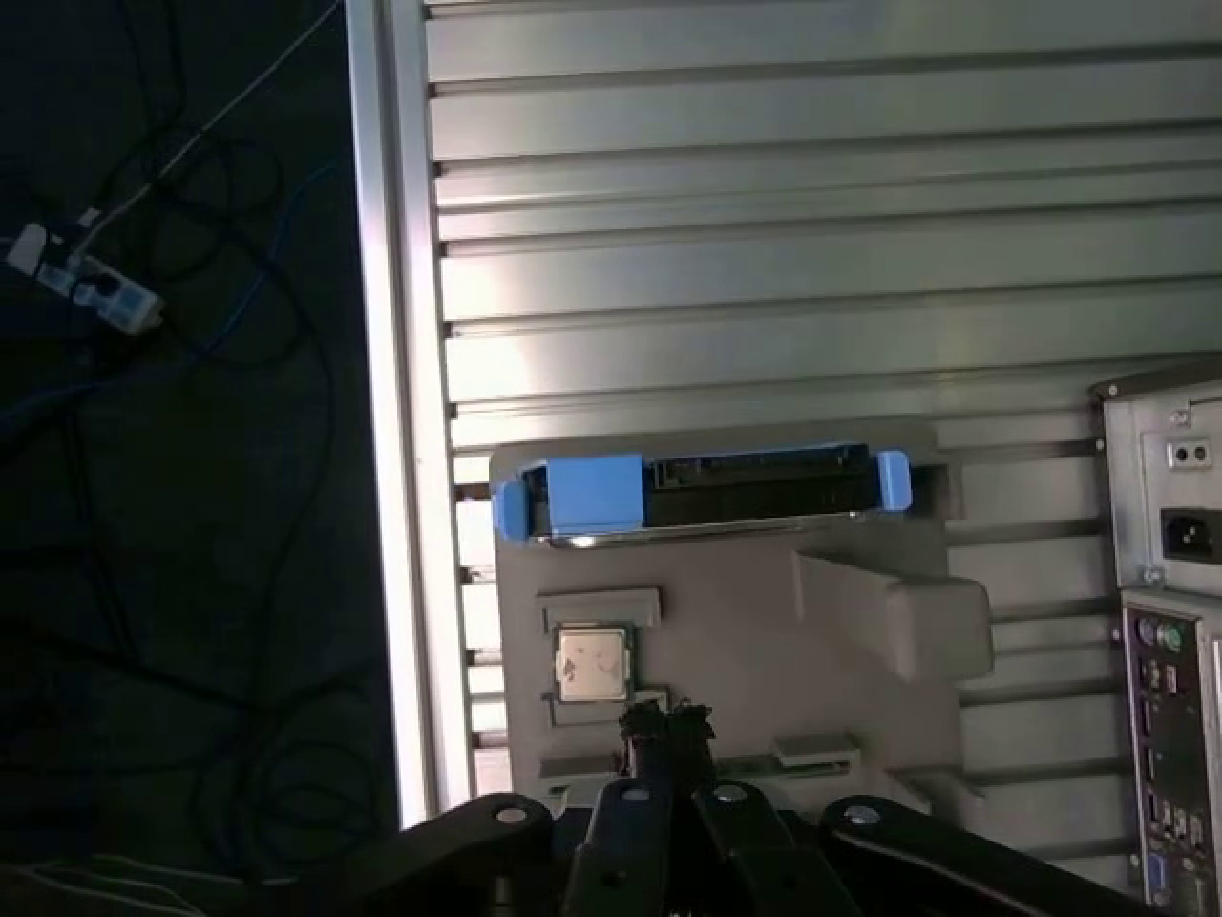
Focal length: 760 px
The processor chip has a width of 3.3 centimetres.
